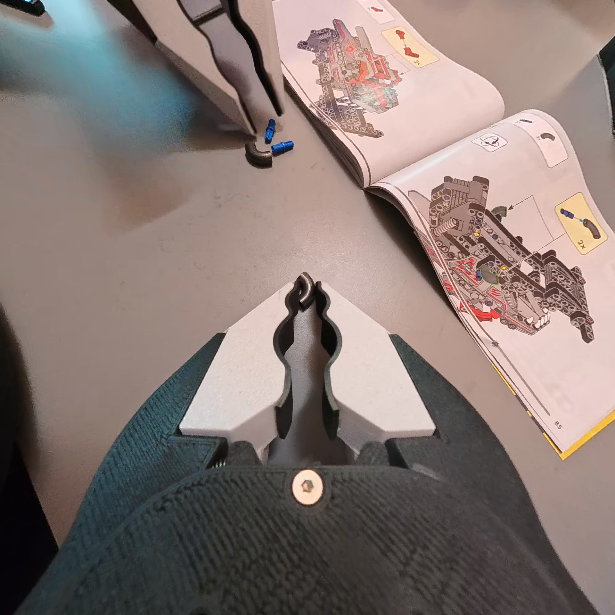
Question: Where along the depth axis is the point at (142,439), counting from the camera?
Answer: 6.1 centimeters

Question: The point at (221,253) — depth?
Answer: 16.0 centimeters

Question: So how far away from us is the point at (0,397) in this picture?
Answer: 13.0 centimeters

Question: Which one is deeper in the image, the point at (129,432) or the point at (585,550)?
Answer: the point at (585,550)

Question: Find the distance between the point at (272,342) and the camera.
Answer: 9.0 centimeters

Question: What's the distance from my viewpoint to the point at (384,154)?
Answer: 17.2 centimeters

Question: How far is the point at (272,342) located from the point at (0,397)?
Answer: 15.1 centimeters

